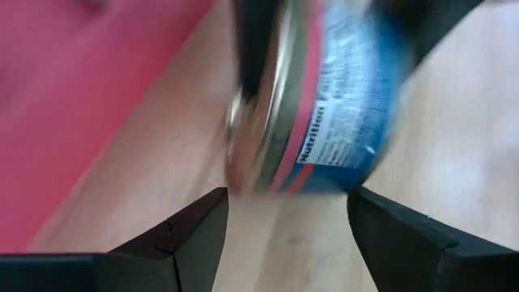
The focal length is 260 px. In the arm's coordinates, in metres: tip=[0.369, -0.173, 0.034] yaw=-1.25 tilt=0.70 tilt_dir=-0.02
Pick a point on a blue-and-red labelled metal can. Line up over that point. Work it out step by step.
Blue-and-red labelled metal can: pixel (324, 106)
Spot straight below the gripper: (285, 194)
Offset right in the image ~ -0.003 m
Offset up in the image ~ 0.021 m
Image right, in the arm's axes = (cos(yaw), sin(yaw)) = (cos(-1.25), sin(-1.25)) = (0.315, -0.949)
Image up, in the arm's axes = (-sin(yaw), cos(yaw)) = (0.949, 0.315)
Move = offset right * image right + offset up * image up = -0.003 * (0.315, -0.949) + 0.021 * (0.949, 0.315) = (0.019, 0.009) m
Target = tip + move = (0.369, -0.173) + (0.019, 0.009) = (0.388, -0.164) m
Length of the move = sqrt(0.019**2 + 0.009**2) = 0.021 m
Lined up before the move (within 0.02 m)? 0.021 >= 0.02, so no
